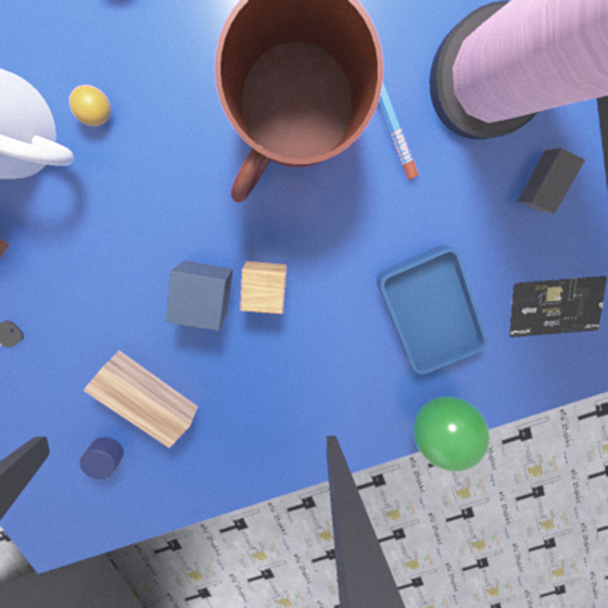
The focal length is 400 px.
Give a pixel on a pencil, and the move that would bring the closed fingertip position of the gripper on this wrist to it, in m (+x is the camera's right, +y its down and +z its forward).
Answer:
[397,134], offset (0.116, -0.184, 0.170)

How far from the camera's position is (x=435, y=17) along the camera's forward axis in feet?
0.973

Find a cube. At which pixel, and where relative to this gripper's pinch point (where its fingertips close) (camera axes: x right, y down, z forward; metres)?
(263, 287), offset (0.009, -0.064, 0.178)

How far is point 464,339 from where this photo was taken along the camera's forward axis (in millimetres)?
375

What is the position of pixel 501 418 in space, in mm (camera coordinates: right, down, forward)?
(202, 118, 407)

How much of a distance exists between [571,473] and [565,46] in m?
1.394

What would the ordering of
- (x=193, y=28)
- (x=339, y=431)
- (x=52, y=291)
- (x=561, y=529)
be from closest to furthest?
(x=193, y=28) < (x=52, y=291) < (x=339, y=431) < (x=561, y=529)

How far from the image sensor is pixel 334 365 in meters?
0.383

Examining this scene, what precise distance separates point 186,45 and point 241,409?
0.316 m

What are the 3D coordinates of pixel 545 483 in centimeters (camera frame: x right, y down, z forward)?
(73.9, 54.9, 121.1)

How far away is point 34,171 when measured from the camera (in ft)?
1.032

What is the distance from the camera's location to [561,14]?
0.557 ft

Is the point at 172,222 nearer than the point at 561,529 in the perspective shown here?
Yes

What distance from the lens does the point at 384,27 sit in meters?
0.297

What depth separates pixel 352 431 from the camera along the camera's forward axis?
406 millimetres

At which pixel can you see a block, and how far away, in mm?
[199, 294], 312 mm

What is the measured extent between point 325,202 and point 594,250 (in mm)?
246

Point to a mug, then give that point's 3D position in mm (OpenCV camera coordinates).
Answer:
(296, 80), at (-5, -171, 303)

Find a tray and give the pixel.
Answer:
(432,308)

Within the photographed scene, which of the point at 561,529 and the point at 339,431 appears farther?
the point at 561,529

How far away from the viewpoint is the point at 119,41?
0.295 metres

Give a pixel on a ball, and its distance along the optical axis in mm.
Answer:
(89, 105), 284 mm

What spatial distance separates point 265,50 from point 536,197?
24.0cm
